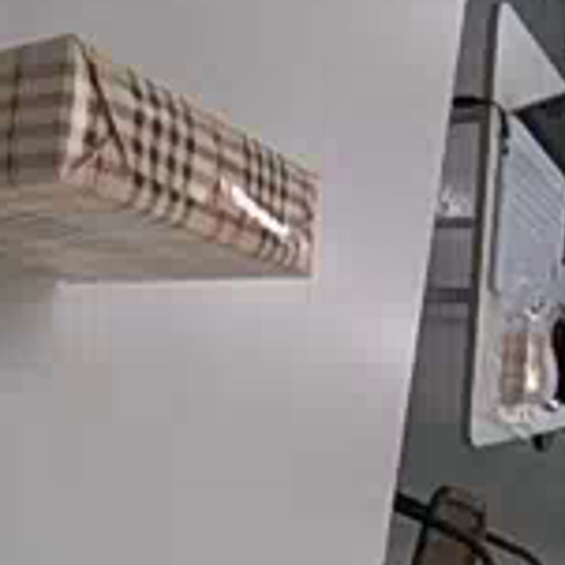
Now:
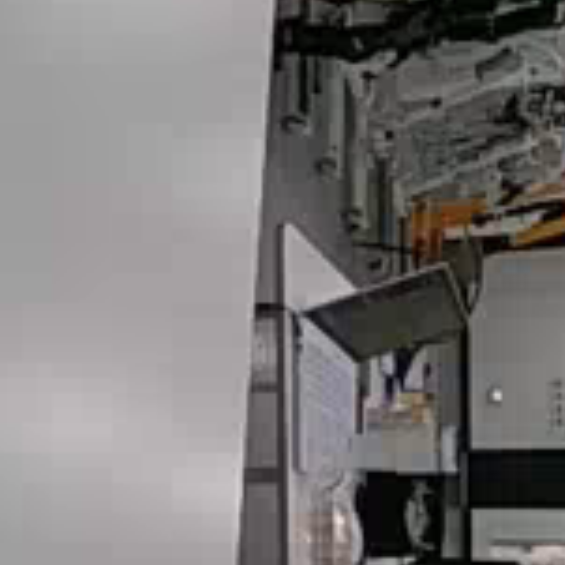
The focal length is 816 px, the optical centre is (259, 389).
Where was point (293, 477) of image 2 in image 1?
[487, 297]
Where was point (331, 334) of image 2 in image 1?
[543, 144]
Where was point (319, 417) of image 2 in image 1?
[522, 235]
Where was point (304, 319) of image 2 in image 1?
[514, 120]
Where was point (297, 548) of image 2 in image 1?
[484, 372]
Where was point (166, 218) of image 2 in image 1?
out of view
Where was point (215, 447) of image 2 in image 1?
[398, 209]
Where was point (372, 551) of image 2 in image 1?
out of view
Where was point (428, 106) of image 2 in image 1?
out of view
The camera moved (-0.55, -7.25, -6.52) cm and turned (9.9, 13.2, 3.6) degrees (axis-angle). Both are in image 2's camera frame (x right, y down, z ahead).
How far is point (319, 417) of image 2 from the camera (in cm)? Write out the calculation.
Same point in image 1: (522, 235)
Lens distortion: small
With the camera's turn undone = (522, 235) rotated by (-9.9, -13.2, -3.6) degrees = (317, 372)
Parallax in y = 372 − 417 = -45 px
Pixels from centre = 372 − 389 = -17 px
Depth = (focal length × move down − pixels from centre × move ahead) / parallax = (816 × (-7.25) − (-17) × (-6.52)) / (-45) = (-5916 − 110.84) / (-45) = -6026.84 / (-45) = 133.9 cm
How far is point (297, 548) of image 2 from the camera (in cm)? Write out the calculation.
Same point in image 1: (484, 372)
Lens distortion: small
With the camera's turn undone = (484, 372) rotated by (-9.9, -13.2, -3.6) degrees = (294, 505)
Parallax in y = 505 − 548 = -43 px
Pixels from centre = 505 − 389 = 116 px
Depth = (focal length × move down − pixels from centre × move ahead) / parallax = (816 × (-7.25) − 116 × (-6.52)) / (-43) = (-5916 − (-756.32)) / (-43) = -5159.68 / (-43) = 120.0 cm
